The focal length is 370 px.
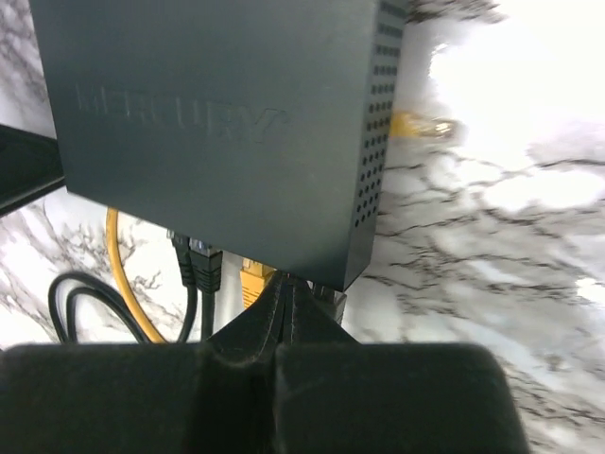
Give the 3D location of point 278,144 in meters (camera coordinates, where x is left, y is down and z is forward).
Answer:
(0.008, -0.027, 0.116)

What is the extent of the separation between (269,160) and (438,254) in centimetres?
7.3

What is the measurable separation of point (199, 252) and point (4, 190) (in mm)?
103

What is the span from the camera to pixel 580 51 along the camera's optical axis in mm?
104

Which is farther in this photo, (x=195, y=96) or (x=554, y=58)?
(x=195, y=96)

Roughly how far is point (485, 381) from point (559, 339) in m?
0.125

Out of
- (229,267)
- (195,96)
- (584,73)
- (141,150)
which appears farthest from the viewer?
(229,267)

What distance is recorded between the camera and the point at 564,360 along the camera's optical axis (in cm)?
13.0

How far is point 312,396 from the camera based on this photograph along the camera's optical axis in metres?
0.031

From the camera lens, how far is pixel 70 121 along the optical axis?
0.167 m

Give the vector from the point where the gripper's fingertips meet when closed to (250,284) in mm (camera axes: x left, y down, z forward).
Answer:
(16, 3, 1)

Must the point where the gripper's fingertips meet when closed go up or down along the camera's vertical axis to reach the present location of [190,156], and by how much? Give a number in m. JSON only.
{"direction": "up", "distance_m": 0.046}

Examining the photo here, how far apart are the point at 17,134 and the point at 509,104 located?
21.7 cm

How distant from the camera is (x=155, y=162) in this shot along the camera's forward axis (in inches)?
5.79

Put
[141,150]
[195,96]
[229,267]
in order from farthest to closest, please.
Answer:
[229,267] > [141,150] > [195,96]

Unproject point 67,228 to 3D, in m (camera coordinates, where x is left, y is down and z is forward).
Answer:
(0.167, 0.000, 0.259)

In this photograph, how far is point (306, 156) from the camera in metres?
0.113

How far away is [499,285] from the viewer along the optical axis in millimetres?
133

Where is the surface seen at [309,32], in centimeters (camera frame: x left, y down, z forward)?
(-0.1, -5.4, 10.1)

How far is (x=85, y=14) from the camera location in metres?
0.143

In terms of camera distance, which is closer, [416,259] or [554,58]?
[554,58]

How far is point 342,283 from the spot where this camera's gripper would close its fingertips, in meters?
0.035

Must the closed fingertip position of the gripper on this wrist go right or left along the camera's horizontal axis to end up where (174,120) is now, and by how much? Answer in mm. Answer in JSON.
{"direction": "left", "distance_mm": 42}

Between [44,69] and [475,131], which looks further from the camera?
[44,69]

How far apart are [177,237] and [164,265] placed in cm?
6.3

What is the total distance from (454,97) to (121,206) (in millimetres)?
144

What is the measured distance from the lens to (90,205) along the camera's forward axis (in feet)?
0.779
